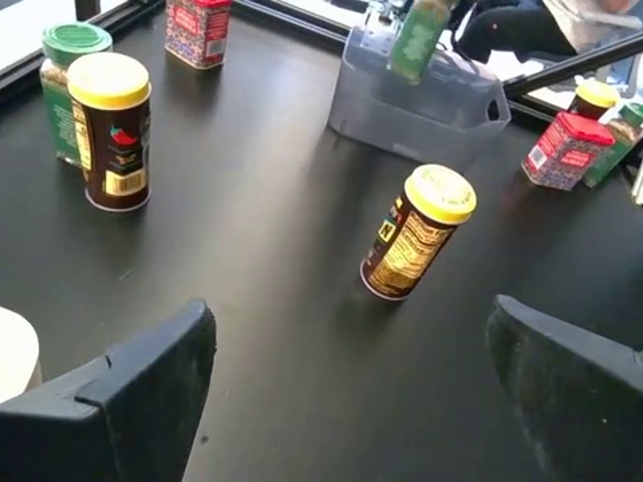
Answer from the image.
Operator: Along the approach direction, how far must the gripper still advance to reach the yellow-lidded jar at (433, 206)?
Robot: ~20.6 centimetres
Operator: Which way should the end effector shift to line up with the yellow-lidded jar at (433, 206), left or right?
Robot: right
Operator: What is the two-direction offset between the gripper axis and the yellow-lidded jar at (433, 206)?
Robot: 7.7 centimetres to the right, 2.2 centimetres down
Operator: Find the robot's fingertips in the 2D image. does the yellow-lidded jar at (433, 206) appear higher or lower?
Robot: higher
